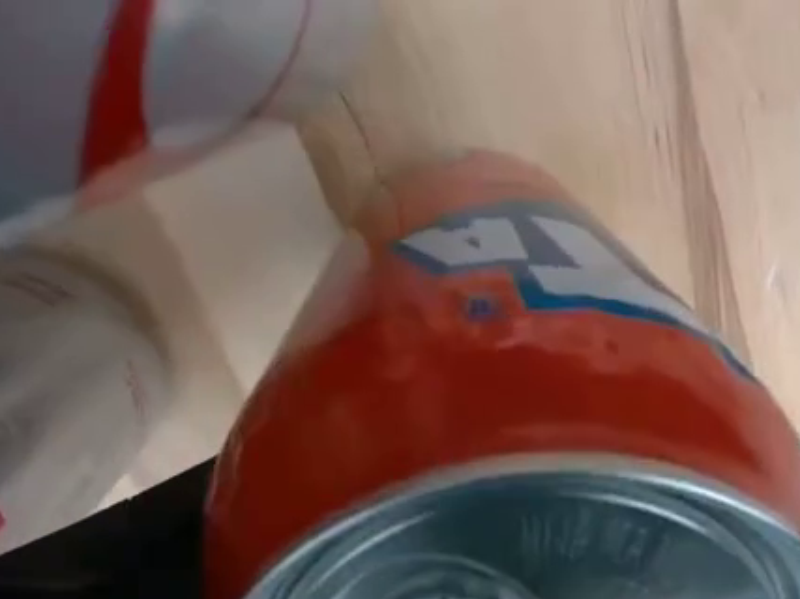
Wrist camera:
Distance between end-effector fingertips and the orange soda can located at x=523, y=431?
0.053 m
